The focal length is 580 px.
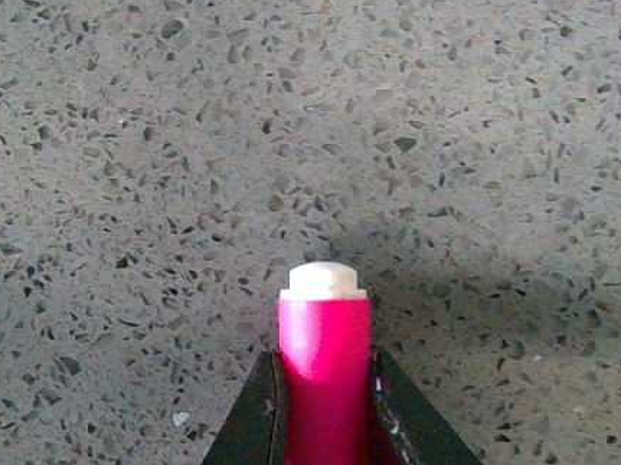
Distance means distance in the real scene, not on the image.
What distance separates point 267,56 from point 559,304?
0.073m

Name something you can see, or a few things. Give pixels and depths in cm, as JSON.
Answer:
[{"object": "pink pen", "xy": [324, 308], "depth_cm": 8.9}]

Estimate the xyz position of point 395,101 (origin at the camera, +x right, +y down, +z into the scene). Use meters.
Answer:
(0.016, -0.025, 0.114)

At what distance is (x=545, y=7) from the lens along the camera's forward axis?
0.117 metres

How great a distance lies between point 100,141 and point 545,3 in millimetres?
92

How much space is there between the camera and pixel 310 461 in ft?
0.287

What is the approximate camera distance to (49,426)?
0.104 m

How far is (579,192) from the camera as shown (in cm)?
11.2

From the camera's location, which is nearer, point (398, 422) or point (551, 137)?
point (398, 422)

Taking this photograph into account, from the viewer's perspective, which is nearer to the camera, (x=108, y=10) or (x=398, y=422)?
(x=398, y=422)

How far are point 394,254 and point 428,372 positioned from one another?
2.3cm

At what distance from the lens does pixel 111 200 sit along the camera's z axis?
11.0 centimetres

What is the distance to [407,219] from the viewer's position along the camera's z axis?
0.363 feet

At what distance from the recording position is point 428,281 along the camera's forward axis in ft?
0.359

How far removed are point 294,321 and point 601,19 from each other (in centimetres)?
8.6

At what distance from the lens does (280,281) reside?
0.356 feet

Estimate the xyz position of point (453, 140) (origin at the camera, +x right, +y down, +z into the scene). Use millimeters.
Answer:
(27, -18, 113)
